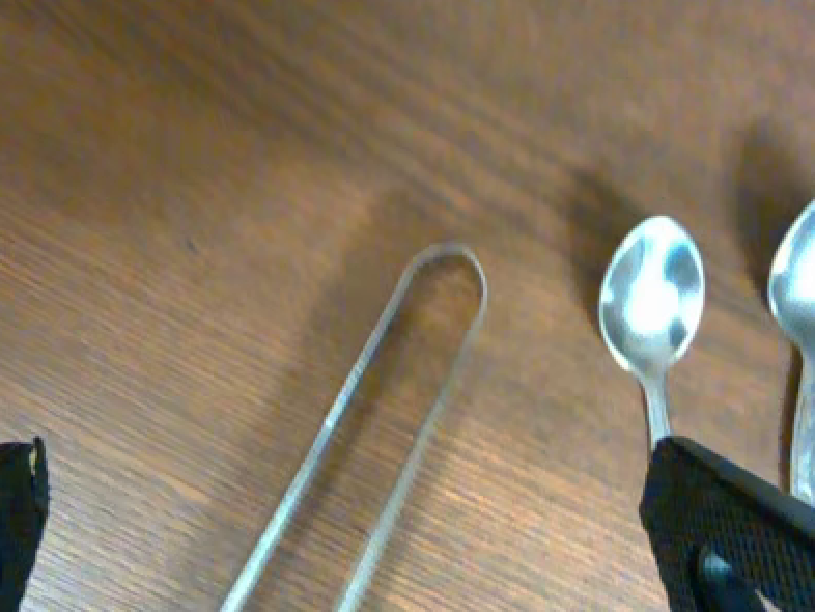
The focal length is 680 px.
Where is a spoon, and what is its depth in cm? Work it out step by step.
Location: (652, 291)
Edges: (599, 316), (691, 341)
Size in the image = √((691 − 599)² + (341 − 316)²) = 95 px
True size ≈ 2.6 cm
Distance = focal length × true size ÷ size in the image = 680 × 2.6 ÷ 95 = 18.6 cm
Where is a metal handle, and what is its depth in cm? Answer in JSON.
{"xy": [809, 453], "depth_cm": 17.7}
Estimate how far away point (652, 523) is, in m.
0.094
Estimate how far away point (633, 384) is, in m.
0.182
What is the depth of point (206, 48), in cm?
20.3
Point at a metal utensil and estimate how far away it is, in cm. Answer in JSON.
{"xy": [451, 249], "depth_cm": 19.0}
